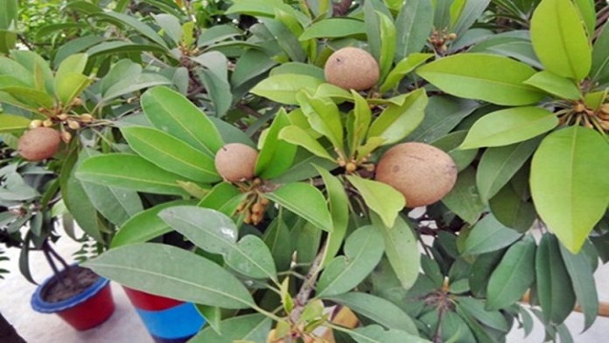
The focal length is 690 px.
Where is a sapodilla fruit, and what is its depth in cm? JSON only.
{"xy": [418, 172], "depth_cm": 51.1}
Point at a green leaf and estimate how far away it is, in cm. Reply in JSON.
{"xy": [171, 275], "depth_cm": 50.7}
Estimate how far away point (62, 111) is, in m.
0.57
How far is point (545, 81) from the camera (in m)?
0.51
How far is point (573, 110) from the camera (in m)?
0.52
